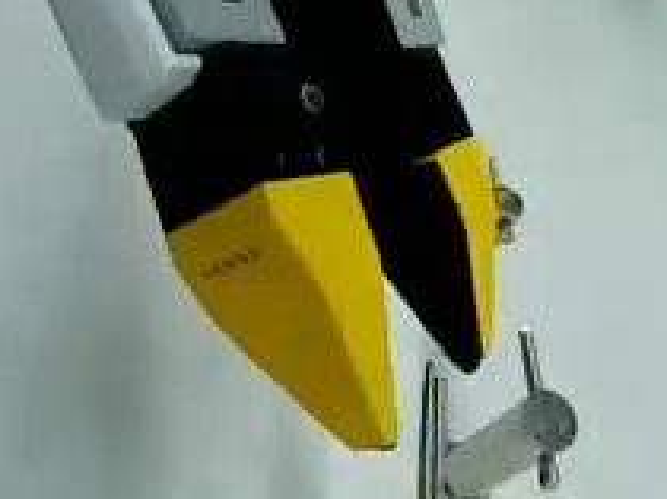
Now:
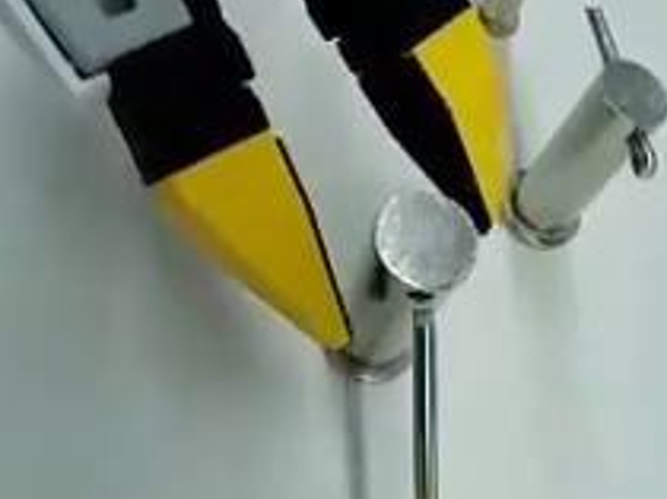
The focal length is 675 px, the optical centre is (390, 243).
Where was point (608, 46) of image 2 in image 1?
[533, 372]
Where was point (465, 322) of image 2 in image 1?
out of view
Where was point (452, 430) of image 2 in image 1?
out of view
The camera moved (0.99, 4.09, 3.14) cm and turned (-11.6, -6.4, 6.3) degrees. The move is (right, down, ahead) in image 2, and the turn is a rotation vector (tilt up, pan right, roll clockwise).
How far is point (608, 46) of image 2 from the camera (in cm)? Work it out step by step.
Same point in image 1: (533, 372)
Lens distortion: too large to triangulate
Depth by eye ≈ 15.9 cm
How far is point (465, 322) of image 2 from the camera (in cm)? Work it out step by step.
Same point in image 1: out of view, so can't triangulate
Depth by eye ≈ 18.6 cm
